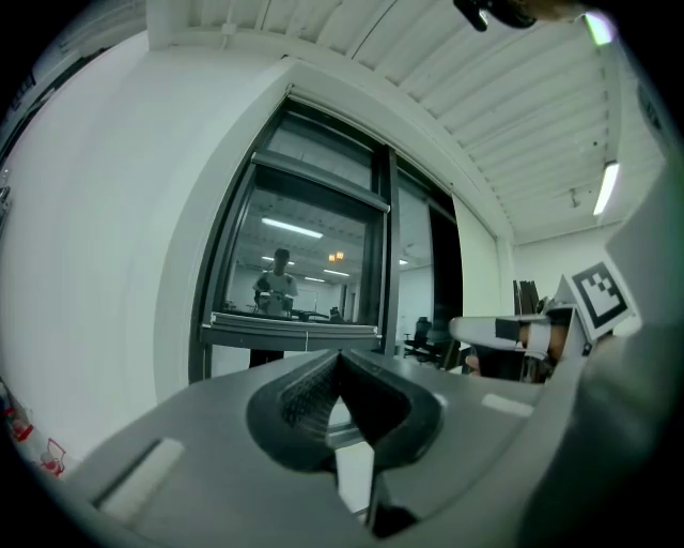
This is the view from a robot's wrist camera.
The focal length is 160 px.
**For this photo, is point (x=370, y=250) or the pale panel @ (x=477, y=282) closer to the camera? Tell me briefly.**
Closer: point (x=370, y=250)

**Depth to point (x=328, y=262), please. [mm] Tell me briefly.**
About 748 mm.

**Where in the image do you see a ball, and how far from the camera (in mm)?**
I can't answer that: there isn't a ball in the photo.

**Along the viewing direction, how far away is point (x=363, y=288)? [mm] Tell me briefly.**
The depth is 821 mm.

